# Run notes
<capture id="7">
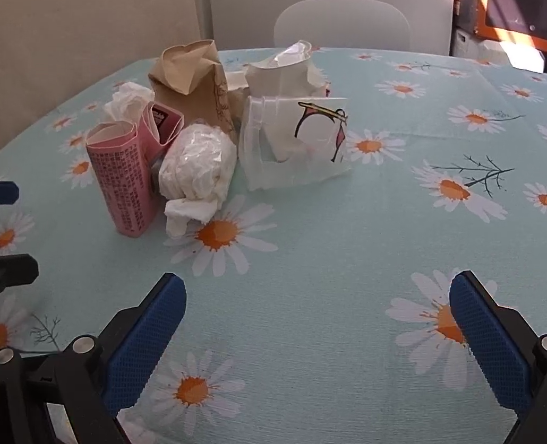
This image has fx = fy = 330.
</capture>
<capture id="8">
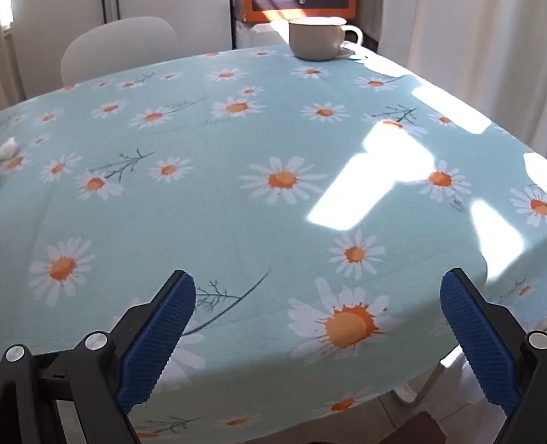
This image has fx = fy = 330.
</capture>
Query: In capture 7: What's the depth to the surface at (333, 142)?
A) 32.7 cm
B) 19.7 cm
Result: B
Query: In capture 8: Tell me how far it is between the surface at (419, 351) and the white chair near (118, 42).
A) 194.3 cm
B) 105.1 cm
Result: B
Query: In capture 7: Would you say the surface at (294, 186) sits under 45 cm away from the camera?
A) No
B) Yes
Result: B
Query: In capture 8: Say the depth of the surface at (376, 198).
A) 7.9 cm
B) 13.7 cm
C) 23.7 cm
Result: C
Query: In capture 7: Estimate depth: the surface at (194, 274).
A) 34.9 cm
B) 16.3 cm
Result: B
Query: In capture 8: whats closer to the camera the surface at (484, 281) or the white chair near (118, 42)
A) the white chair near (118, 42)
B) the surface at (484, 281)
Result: B
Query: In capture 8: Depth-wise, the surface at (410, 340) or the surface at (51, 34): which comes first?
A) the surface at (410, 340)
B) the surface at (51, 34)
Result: A
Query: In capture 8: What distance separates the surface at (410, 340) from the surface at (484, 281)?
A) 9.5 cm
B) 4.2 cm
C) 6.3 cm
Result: C
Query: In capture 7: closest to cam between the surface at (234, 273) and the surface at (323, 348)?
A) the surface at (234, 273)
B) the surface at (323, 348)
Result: B
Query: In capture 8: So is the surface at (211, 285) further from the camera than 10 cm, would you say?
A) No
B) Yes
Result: B
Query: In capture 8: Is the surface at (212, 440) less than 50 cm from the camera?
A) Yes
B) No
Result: A
